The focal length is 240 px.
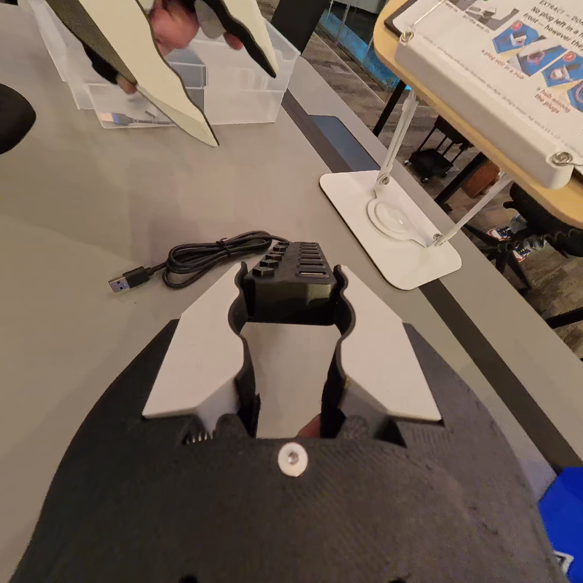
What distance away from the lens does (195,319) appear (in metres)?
0.09

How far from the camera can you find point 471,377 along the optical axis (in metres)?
0.28

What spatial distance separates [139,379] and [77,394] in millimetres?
166

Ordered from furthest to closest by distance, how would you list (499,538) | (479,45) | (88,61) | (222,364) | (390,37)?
(390,37) > (88,61) > (479,45) > (222,364) > (499,538)

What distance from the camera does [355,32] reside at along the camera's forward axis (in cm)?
369.9

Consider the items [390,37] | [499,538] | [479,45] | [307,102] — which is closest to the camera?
[499,538]

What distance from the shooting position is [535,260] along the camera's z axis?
2.03 m

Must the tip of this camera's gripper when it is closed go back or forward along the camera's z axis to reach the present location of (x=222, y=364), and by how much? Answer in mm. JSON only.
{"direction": "back", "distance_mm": 78}

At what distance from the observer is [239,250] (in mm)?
269

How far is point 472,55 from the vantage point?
0.23m

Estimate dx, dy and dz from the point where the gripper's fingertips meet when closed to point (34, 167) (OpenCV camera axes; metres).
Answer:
(-0.275, -0.118, 0.109)

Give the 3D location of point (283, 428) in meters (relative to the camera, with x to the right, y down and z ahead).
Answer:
(-0.007, 0.115, 0.205)

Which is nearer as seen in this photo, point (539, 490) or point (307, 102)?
point (539, 490)

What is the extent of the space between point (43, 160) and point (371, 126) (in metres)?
2.82

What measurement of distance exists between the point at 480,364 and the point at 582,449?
13.6 cm

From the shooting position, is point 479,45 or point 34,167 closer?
point 479,45

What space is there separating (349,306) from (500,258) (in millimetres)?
2000

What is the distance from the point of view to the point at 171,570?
0.121ft

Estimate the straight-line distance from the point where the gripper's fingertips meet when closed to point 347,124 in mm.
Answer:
511

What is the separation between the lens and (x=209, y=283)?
252 millimetres

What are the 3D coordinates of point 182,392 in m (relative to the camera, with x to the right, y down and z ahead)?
(-0.029, 0.027, 0.066)

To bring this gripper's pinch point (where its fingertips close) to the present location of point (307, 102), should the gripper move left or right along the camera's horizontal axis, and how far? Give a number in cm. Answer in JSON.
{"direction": "right", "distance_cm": 3.3}

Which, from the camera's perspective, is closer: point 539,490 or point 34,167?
point 539,490

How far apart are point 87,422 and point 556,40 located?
0.40m

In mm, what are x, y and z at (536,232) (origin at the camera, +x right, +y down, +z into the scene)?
(1348, -323, 1343)

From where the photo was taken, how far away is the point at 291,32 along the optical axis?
0.94 m

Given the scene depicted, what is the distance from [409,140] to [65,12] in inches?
120.62
